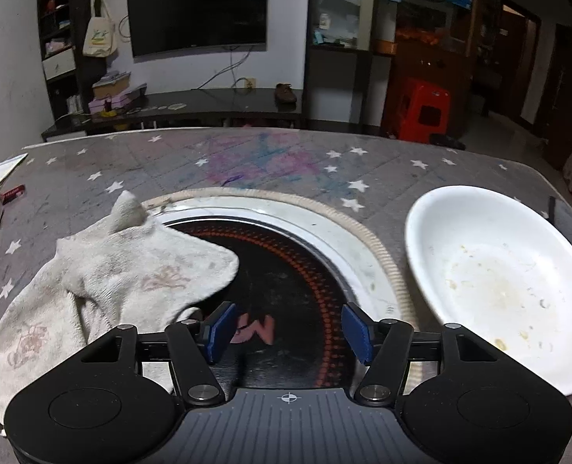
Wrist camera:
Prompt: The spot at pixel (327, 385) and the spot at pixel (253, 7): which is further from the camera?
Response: I'd go with the spot at pixel (253, 7).

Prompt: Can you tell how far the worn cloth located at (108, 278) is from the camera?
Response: Around 179 millimetres.

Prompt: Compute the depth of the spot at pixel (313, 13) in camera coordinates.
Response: 1292 millimetres.

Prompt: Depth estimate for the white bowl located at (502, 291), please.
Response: About 197 millimetres from the camera.

